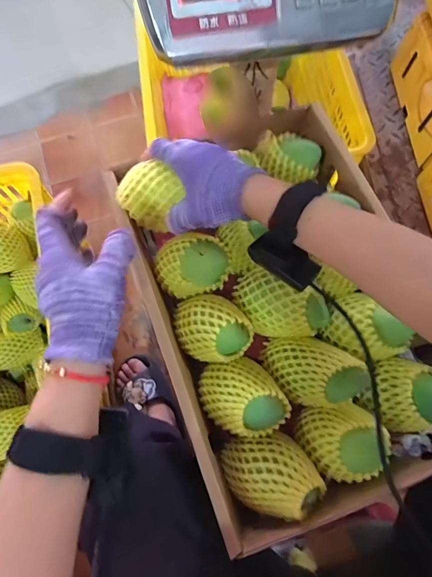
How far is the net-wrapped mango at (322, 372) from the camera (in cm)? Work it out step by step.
Endpoints: (263, 366), (366, 367)
Actual size ≈ 11.0 cm
Apparent size = √((366 - 263)² + (367 - 366)²) = 103 px
Focal length ≈ 350 px
Distance = focal length · actual size / apparent size = 350 · 11.0 / 103 = 37.4 cm
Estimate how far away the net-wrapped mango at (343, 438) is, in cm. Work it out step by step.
Endpoints: (296, 440), (377, 440)
Actual size ≈ 8.0 cm
Apparent size = 377 - 296 = 81 px
Distance = focal length · actual size / apparent size = 350 · 8.0 / 81 = 34.6 cm
